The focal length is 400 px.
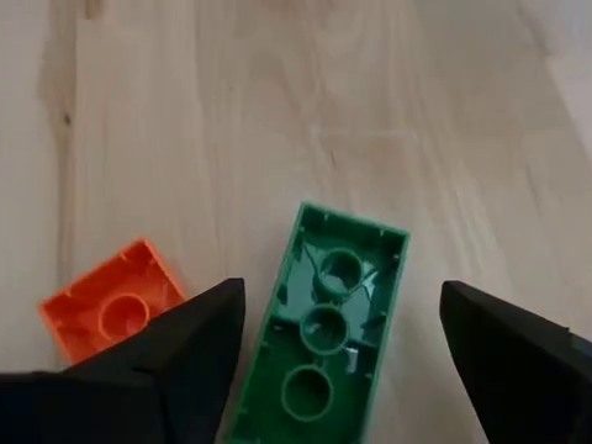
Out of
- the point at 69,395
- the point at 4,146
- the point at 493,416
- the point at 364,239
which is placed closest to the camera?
the point at 69,395

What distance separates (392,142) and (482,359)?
0.269ft

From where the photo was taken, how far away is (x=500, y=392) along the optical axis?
0.079 metres

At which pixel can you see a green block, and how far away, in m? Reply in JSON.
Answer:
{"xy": [321, 326], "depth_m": 0.104}

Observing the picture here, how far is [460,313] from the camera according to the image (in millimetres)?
94

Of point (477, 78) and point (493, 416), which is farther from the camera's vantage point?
point (477, 78)

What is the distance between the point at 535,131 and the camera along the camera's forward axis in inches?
5.70

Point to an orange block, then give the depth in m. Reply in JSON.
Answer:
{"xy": [112, 302], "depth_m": 0.102}

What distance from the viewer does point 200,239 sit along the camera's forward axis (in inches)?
5.08

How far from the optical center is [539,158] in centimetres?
14.1

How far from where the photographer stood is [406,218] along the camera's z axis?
0.132 metres

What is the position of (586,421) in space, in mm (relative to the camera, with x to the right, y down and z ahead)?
(44, 30, 59)

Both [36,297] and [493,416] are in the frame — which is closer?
[493,416]

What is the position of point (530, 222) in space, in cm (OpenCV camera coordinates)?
(8.0, 0.0, 13.2)

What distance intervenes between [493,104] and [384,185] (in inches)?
2.22

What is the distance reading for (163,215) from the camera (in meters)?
0.132

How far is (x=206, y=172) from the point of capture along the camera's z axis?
13.7 centimetres

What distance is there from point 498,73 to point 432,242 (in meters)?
0.078
